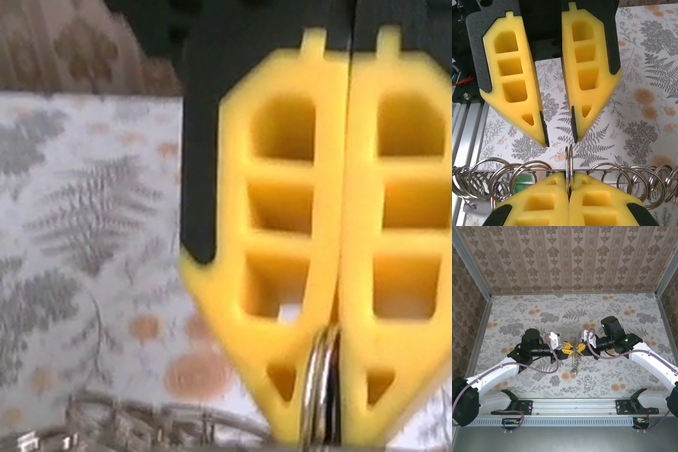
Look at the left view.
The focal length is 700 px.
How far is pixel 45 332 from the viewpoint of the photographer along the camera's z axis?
17.55 inches

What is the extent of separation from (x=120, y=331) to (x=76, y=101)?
33.7 centimetres

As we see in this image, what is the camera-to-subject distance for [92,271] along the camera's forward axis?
0.491m

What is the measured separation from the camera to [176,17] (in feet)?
0.450

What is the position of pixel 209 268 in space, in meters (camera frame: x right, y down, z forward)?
(-0.002, 0.007, 0.109)

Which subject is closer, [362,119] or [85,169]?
[362,119]

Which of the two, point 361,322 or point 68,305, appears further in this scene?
point 68,305

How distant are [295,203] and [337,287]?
1.5cm

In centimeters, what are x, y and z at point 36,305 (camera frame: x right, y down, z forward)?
(-12.1, 5.2, 46.8)

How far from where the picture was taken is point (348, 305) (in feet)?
0.337

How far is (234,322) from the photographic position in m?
0.108

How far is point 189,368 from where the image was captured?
408 millimetres

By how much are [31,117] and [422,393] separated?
63.6 centimetres

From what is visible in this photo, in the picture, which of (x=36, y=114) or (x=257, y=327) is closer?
(x=257, y=327)

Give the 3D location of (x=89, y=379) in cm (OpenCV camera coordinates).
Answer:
(-7.8, 8.9, 41.0)

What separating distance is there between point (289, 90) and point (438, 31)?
2.3cm

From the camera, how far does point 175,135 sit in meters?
0.638

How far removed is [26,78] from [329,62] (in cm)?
73.6

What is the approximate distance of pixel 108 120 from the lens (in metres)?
0.670

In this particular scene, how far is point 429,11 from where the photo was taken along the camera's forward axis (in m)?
0.102

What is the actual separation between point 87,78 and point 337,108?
27.67 inches

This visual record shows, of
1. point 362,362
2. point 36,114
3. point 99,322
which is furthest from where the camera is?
point 36,114

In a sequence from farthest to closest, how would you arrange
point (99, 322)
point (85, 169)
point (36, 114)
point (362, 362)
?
1. point (36, 114)
2. point (85, 169)
3. point (99, 322)
4. point (362, 362)
